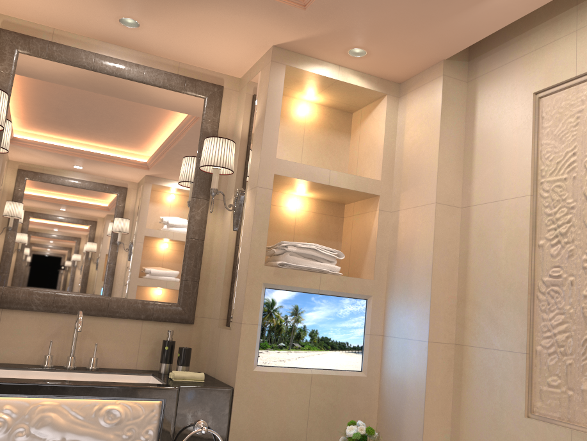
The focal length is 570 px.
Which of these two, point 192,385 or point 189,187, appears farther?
point 189,187

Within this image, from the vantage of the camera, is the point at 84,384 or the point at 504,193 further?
the point at 504,193

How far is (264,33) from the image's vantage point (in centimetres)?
270

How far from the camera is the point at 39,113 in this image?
2.78m

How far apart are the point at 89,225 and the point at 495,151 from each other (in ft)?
6.46

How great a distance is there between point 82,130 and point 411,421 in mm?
2111

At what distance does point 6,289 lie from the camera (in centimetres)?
263

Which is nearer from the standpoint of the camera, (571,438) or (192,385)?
(571,438)

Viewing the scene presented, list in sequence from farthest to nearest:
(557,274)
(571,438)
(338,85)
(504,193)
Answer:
(338,85), (504,193), (557,274), (571,438)

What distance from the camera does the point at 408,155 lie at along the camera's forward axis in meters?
2.92

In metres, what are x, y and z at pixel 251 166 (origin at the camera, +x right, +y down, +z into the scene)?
(-0.21, -0.27, 2.82)

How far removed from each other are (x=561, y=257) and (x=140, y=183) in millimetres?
2008

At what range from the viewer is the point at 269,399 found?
2.61 metres

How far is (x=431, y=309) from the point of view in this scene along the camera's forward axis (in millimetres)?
2578

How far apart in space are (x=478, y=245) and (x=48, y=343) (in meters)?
2.05

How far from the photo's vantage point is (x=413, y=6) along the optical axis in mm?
2336

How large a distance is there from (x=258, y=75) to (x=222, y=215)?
30.4 inches

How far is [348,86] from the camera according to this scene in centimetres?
302

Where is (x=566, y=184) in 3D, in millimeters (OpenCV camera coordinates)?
(1069, -142, 2208)

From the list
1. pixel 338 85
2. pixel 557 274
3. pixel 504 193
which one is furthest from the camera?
pixel 338 85

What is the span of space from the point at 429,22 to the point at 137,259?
70.7 inches

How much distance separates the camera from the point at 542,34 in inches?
94.6

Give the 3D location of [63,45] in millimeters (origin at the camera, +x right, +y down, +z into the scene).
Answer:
(-1151, -877, 2849)
